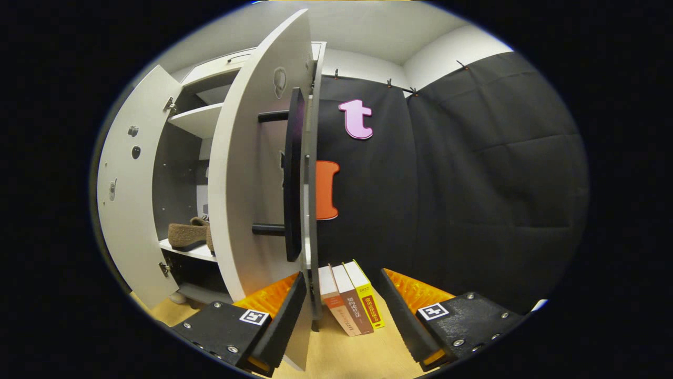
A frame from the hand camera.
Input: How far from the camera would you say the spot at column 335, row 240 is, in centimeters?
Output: About 71.4cm.
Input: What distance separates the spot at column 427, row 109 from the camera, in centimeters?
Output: Its depth is about 75.2cm.
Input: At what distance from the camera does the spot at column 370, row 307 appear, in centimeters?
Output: About 33.4cm from the camera.
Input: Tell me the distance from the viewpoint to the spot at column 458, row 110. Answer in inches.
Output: Approximately 22.5in.
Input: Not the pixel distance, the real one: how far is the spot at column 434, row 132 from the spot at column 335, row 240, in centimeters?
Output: My estimate is 81.4cm.
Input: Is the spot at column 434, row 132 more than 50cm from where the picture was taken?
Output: yes
